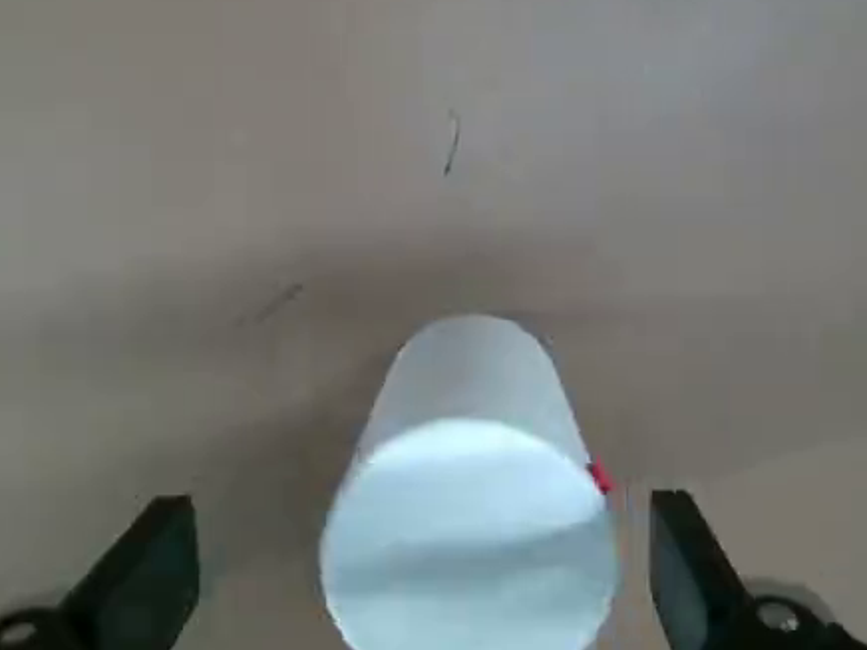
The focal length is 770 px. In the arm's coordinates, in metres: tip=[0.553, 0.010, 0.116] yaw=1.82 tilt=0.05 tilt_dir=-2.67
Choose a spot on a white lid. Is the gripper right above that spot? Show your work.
White lid: pixel (466, 547)
Going straight down, the gripper lands at: (429, 497)
Gap right in the picture ≈ 0.008 m
Gap up in the picture ≈ -0.004 m
Picture right, in the arm's axes = (cos(yaw), sin(yaw)) = (cos(1.82), sin(1.82)) = (-0.247, 0.969)
Picture up, in the arm's axes = (-sin(yaw), cos(yaw)) = (-0.969, -0.247)
Move = gap right * picture right + gap up * picture up = 0.008 * (-0.247, 0.969) + (-0.004) * (-0.969, -0.247) = (0.002, 0.009) m
New position = tip + move = (0.553, 0.010) + (0.002, 0.009) = (0.555, 0.019) m
Length of the move = sqrt(0.002^2 + 0.009^2) = 0.009 m
Lined up (within 0.02 m)? 0.009 < 0.02, so yes
